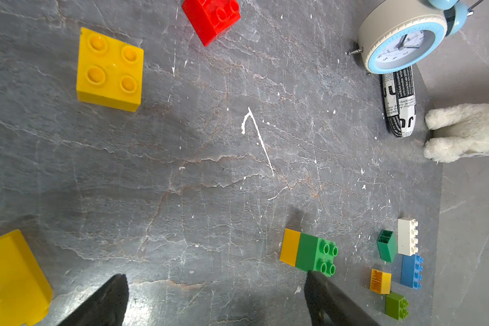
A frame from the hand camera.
Which way in the image should the green lego brick at x=397, y=304 be dragged so it ends up nearer the yellow brick at x=110, y=63, left or right?
Options: left | right

left

After exchanging the positions of the green lego brick at x=397, y=304 and the yellow brick at x=110, y=63, would the camera see the yellow brick at x=110, y=63 as the more distant of the two?
Options: no | yes

yes

Pulling a string tight with the yellow brick at x=110, y=63 as the anchor and the green lego brick at x=397, y=304 as the far end, which way does it stretch in the image, right or left?
Options: right | left

right

Consider two claims. First: the green lego brick at x=397, y=304 is farther from the lens than the yellow brick at x=110, y=63. Second: the yellow brick at x=110, y=63 is farther from the lens than the green lego brick at x=397, y=304. Which one is wrong, the first claim or the second claim?
Options: the first claim | the second claim

the second claim

